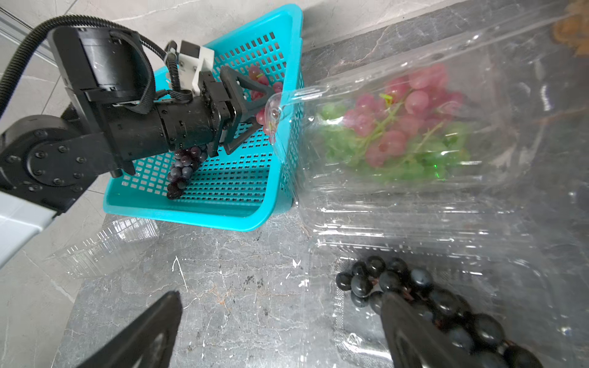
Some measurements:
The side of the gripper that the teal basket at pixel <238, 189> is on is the left.
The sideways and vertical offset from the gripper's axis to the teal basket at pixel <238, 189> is 3.0 in to the left and 2.7 in down.
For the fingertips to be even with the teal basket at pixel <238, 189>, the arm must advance 9.1 in.
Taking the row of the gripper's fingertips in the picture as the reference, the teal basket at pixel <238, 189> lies above it.
